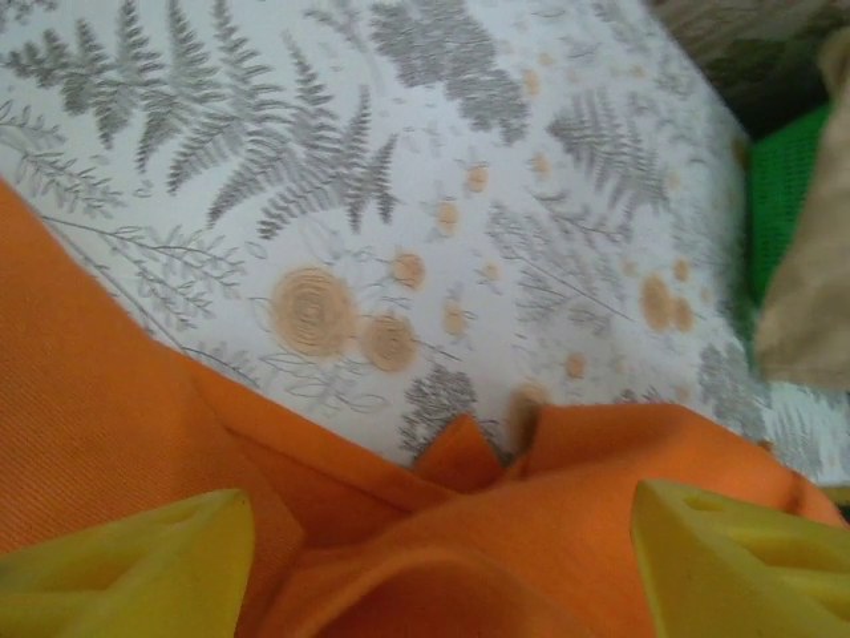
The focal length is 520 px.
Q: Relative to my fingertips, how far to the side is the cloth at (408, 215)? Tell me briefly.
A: For the cloth at (408, 215): 0.013 metres to the left.
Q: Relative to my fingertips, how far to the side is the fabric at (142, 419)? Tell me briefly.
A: For the fabric at (142, 419): 0.093 metres to the left.
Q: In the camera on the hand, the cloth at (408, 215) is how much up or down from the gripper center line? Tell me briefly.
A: Around 0.003 metres up, I think.
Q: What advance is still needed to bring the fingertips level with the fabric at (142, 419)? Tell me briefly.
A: 0.063 metres ahead.
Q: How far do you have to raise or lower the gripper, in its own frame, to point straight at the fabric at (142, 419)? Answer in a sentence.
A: The gripper's vertical error to the fabric at (142, 419), expressed in its own frame, is 0.027 metres down.
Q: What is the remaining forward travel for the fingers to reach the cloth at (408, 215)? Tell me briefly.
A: 0.194 metres.
